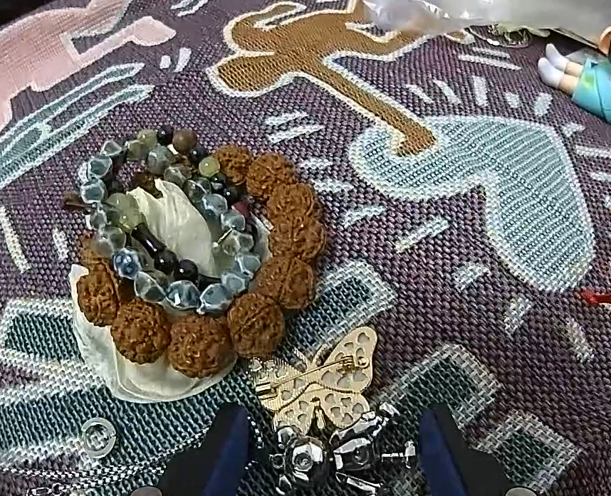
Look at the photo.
Is the patterned woven cloth seen at (469, 268) less than 10 inches away from where the picture was taken?
=> Yep.
Is the surface at (3, 308) less than 9.4 inches away from where the picture was taken?
=> Yep.
Is the silver skull charm seen at (334, 457) less than 8.5 inches away from where the picture was taken?
=> Yep.
